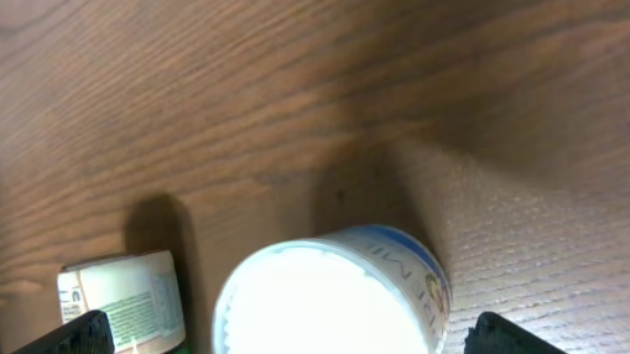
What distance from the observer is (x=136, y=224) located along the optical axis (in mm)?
278

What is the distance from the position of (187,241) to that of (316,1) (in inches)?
6.53

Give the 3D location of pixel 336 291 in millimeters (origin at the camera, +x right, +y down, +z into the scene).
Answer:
(6, 36, 127)

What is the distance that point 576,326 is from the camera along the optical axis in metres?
0.174

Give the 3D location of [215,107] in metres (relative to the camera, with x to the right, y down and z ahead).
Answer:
(-0.062, -0.044, 0.249)

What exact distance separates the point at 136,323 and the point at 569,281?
0.211 metres

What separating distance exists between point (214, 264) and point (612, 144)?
0.212 m

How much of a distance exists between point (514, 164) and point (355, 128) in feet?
0.248

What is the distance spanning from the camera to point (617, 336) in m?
0.169

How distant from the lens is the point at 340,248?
128 millimetres

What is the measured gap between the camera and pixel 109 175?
289mm

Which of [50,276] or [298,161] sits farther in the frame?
[50,276]

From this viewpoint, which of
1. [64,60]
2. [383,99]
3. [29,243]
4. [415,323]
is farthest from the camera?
[29,243]

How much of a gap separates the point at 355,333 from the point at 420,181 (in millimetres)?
96

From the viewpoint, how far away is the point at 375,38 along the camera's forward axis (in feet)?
0.685

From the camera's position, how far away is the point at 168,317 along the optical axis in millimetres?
226

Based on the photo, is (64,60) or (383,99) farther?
(64,60)

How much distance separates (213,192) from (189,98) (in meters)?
0.064

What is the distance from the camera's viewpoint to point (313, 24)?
0.731 feet

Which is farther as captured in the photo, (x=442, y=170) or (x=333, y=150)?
(x=333, y=150)

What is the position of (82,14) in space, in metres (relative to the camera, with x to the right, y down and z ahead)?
(-0.179, -0.125, 0.300)

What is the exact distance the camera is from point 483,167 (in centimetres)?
18.9

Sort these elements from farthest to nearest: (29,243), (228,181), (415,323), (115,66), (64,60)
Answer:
(29,243), (64,60), (115,66), (228,181), (415,323)
